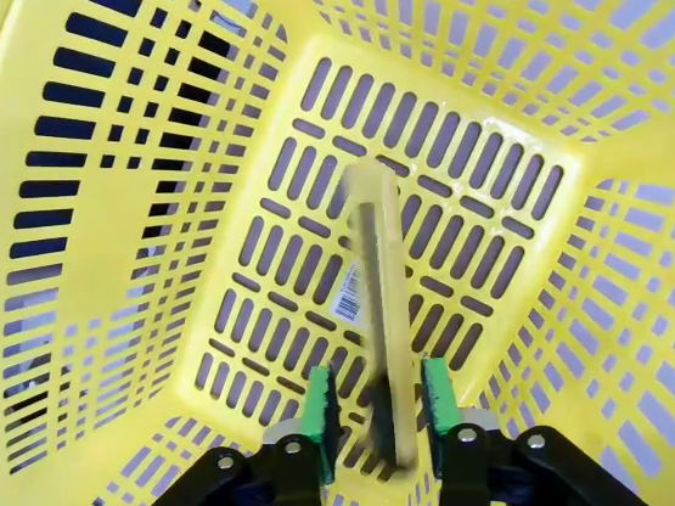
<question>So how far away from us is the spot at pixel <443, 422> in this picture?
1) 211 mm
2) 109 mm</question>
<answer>2</answer>
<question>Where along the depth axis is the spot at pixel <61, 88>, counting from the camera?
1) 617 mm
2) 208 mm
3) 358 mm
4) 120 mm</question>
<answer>4</answer>
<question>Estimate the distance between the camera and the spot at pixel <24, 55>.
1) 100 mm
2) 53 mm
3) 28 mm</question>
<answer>1</answer>
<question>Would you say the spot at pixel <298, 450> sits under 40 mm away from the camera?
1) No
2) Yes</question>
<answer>1</answer>
